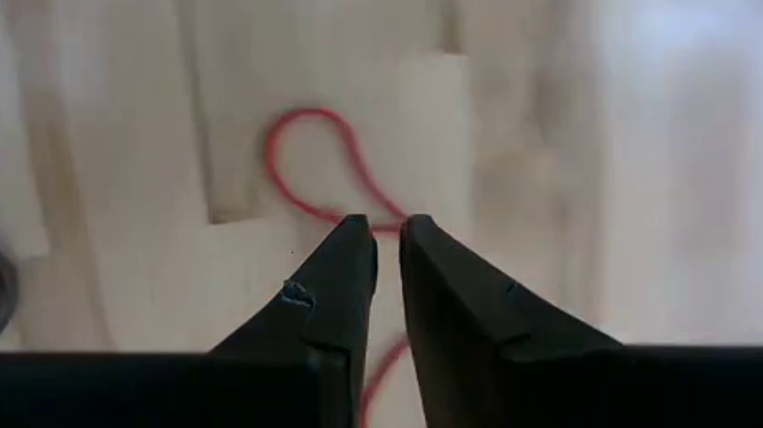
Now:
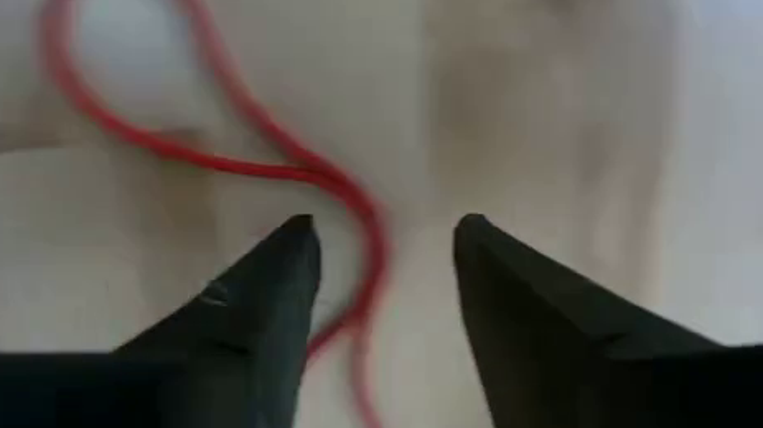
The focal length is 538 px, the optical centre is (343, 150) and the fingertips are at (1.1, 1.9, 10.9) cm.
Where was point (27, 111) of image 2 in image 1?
[243, 196]
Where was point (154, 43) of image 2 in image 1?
[324, 155]
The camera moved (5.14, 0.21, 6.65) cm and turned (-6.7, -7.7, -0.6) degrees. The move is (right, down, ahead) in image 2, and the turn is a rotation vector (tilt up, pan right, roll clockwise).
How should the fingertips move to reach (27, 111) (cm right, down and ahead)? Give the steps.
Same point in image 1: (243, 196)
Lens distortion: small
With the camera's turn undone = (243, 196) rotated by (6.7, 7.7, 0.6) degrees = (317, 132)
Disparity in x = 317 - 27 = 290 px
Pixels from centre = 317 - 343 = -26 px
Depth = (focal length · move right - pixels from centre · move ahead) / disparity = (538 · 5.14 - (-26) · 6.65) / 290 = (2765.32 - (-172.9)) / 290 = 2938.22 / 290 = 10.1 cm
Right of the camera = (x - centre x) · depth / focal length = (27 - 343) · 10.1 / 538 = -5.9 cm
Down from the camera = (y - centre y) · depth / focal length = (111 - 150) · 10.1 / 538 = -0.7 cm
Offset = (right, down, depth) - fingertips = (-5.9, -0.7, 10.1) - (1.1, 1.9, 10.9) = (-7.0, -2.6, -0.8) cm
Between the fingers? no
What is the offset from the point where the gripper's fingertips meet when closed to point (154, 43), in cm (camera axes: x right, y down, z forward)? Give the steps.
Same point in image 1: (324, 155)
Lens distortion: small
With the camera's turn undone = (324, 155) rotated by (6.7, 7.7, 0.6) degrees = (397, 92)
Disparity in x = 397 - 154 = 243 px
Pixels from centre = 397 - 343 = 54 px
Depth = (focal length · move right - pixels from centre · move ahead) / disparity = (538 · 5.14 - 54 · 6.65) / 243 = (2765.32 - 359.1) / 243 = 2406.22 / 243 = 9.9 cm
Right of the camera = (x - centre x) · depth / focal length = (154 - 343) · 9.9 / 538 = -3.5 cm
Down from the camera = (y - centre y) · depth / focal length = (43 - 150) · 9.9 / 538 = -2.0 cm
Offset = (right, down, depth) - fingertips = (-3.5, -2.0, 9.9) - (1.1, 1.9, 10.9) = (-4.6, -3.9, -1.0) cm
Between the fingers? no
